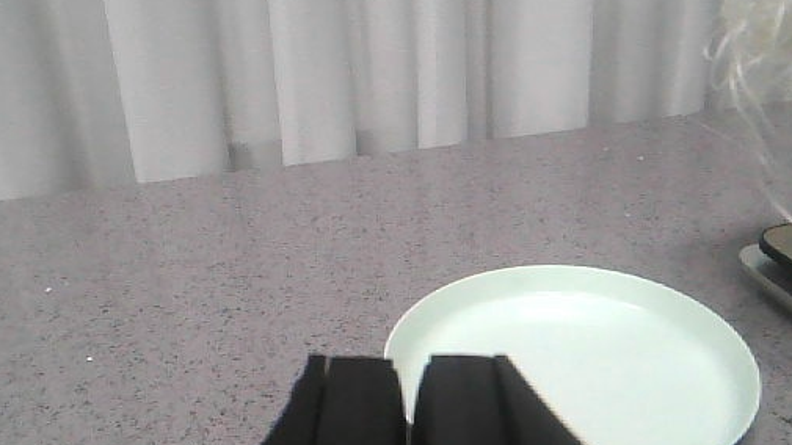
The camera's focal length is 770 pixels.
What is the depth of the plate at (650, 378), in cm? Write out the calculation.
True size ≈ 18.2 cm
Edges: (407, 312), (752, 419)
Apparent size = √((752 − 407)² + (419 − 312)²) = 361 px
Distance from the camera = focal length × true size ÷ apparent size = 770 × 18.2 ÷ 361 = 38.8 cm
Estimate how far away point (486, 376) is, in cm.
10.9
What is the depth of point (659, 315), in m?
0.437
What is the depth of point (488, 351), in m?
0.427
